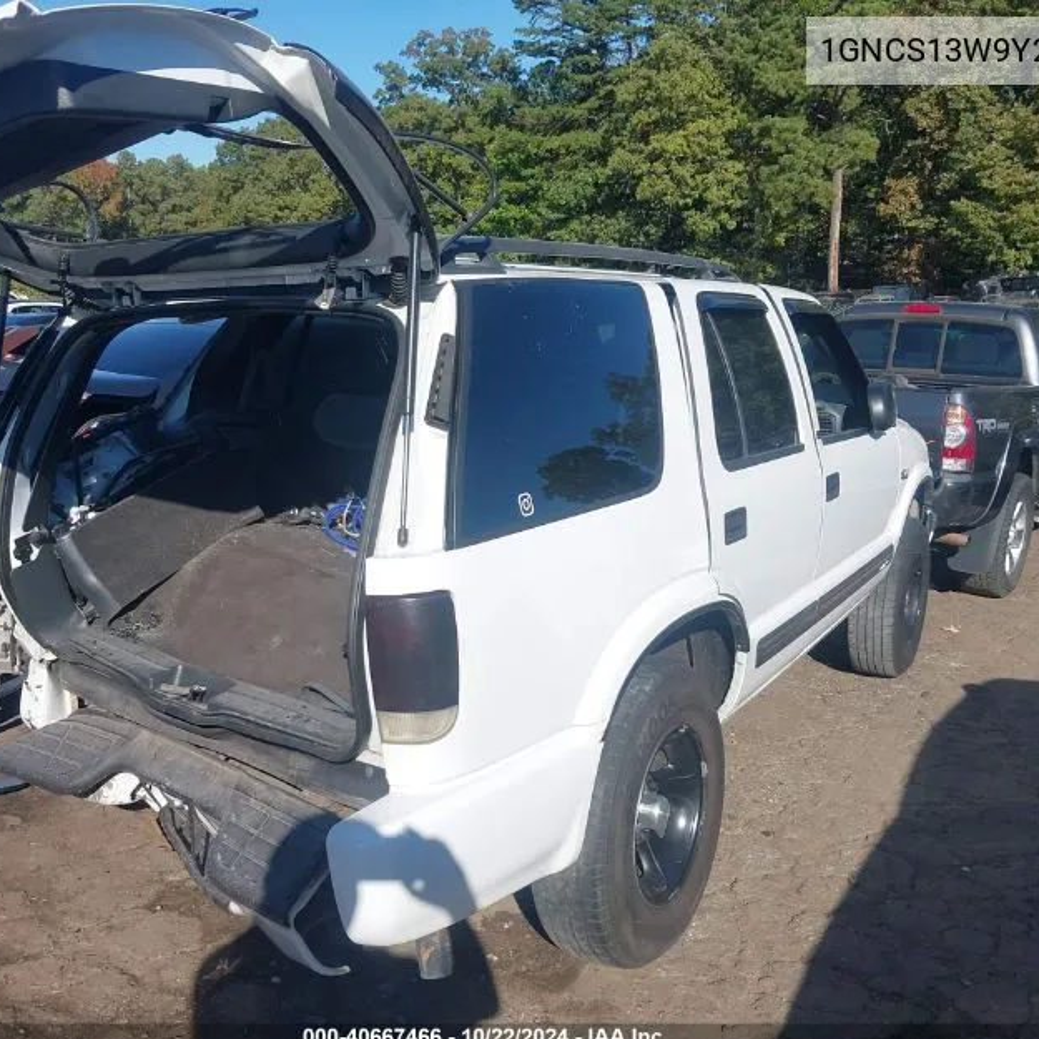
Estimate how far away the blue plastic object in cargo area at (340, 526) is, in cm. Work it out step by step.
Opposite edges: (351, 494), (351, 552)
Physical size ≈ 20.2 cm
Size in pixels = 552 - 494 = 58 px
Focal length ≈ 1190 px
Distance from the camera = focal length * physical size / size in pixels = 1190 * 20.2 / 58 = 414.4 cm
